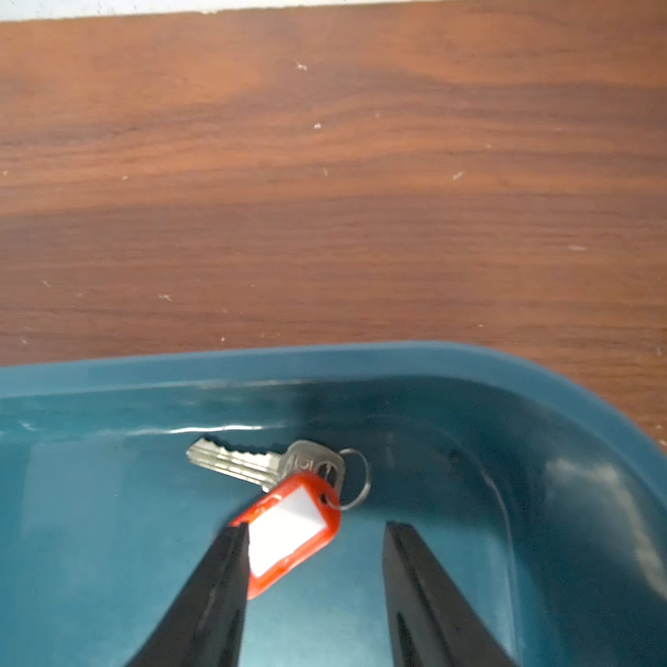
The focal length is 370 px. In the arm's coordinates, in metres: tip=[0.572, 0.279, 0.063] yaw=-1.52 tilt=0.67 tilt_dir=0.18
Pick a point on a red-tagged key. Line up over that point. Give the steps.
Red-tagged key: at (292, 519)
Spot straight below the gripper: (308, 523)
Offset right in the picture ~ -0.005 m
Offset up in the picture ~ 0.001 m
Picture right, in the arm's axes = (cos(yaw), sin(yaw)) = (cos(-1.52), sin(-1.52)) = (0.051, -0.999)
Picture up, in the arm's axes = (-sin(yaw), cos(yaw)) = (0.999, 0.051)
Move = offset right * picture right + offset up * picture up = -0.005 * (0.051, -0.999) + 0.001 * (0.999, 0.051) = (0.001, 0.005) m
New position = tip + move = (0.572, 0.279) + (0.001, 0.005) = (0.573, 0.284) m
Distance to move = sqrt(0.001**2 + 0.005**2) = 0.005 m
Lined up before moving (within 0.02 m)? 0.005 < 0.02, so yes
